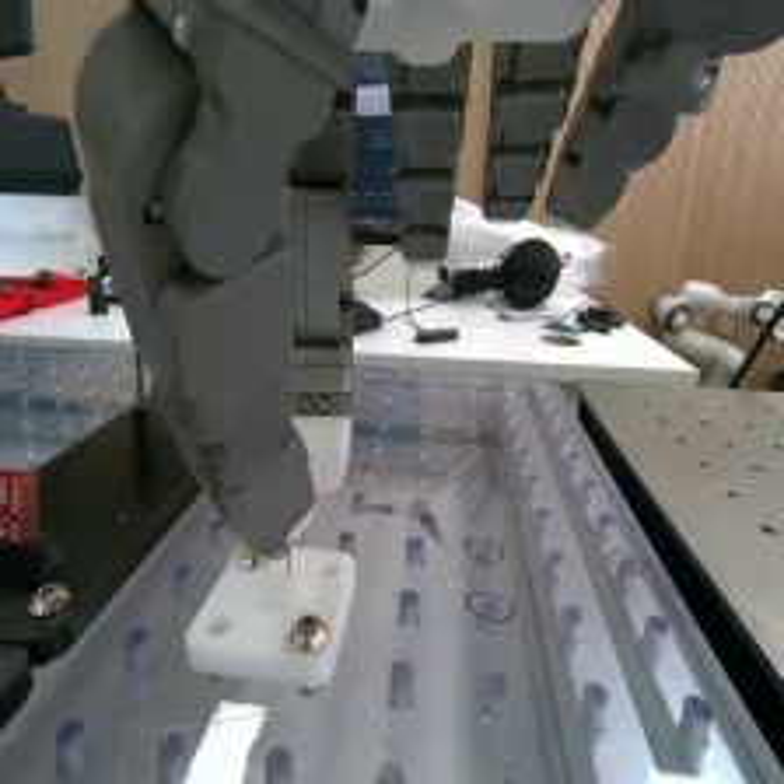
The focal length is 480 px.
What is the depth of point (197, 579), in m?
0.155
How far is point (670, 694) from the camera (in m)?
0.124
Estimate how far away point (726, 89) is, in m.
2.252
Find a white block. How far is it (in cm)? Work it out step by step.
Location: (334, 582)
Opposite edges: (206, 601), (344, 623)
Size in pixels = √((344 - 206)² + (623 - 601)²) = 140 px
True size ≈ 4.0 cm
Depth = focal length × true size / size in pixels = 480 × 4.0 / 140 = 13.7 cm
